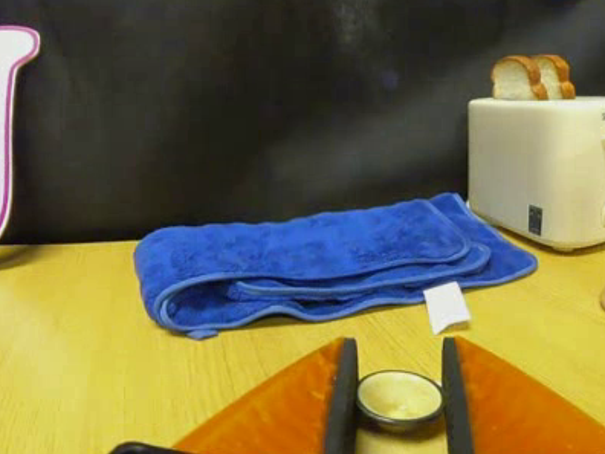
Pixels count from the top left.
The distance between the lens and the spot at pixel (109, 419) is 24.6 cm.
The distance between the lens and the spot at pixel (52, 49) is 45.9 cm.
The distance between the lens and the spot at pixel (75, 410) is 25.2 cm.
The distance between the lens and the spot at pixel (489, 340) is 29.9 cm.
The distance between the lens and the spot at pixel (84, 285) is 43.8 cm.
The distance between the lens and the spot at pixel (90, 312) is 38.2 cm.
